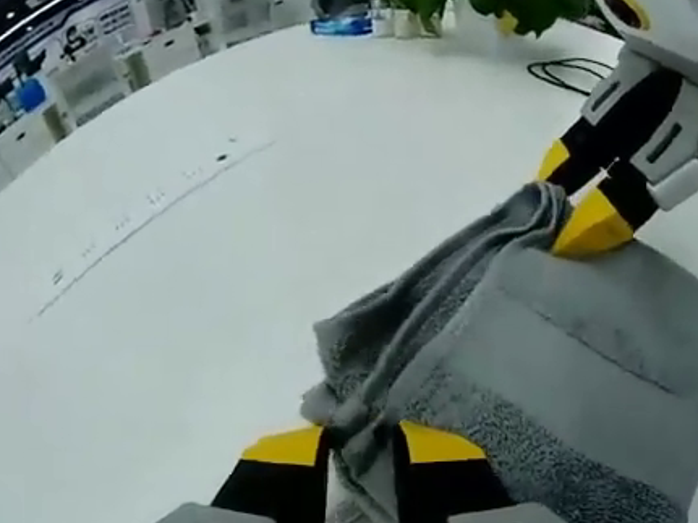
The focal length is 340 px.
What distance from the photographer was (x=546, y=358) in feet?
0.390

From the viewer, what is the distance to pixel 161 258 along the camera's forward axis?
23.2 centimetres

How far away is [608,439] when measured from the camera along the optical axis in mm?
89

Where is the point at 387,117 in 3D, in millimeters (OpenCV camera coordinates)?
(38, -150, 335)

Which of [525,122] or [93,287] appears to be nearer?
[93,287]

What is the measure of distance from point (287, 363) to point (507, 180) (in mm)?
212

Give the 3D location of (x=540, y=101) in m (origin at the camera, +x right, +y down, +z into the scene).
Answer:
(0.241, -0.210, 0.358)

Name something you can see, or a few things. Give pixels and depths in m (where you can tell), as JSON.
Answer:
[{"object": "broad white round-edged counter", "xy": [193, 251], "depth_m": 0.232}, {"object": "coiled black cable", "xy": [569, 73]}]

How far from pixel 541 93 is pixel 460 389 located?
0.443 m

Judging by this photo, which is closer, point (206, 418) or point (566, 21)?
point (206, 418)

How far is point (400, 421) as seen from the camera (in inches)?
4.48

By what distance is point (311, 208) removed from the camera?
247mm

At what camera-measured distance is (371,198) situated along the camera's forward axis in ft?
0.808

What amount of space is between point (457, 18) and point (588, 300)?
63.4cm

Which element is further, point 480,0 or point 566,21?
point 566,21

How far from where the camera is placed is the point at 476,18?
1.563 ft

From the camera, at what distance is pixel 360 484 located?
110 mm

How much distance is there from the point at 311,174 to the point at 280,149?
0.059 m
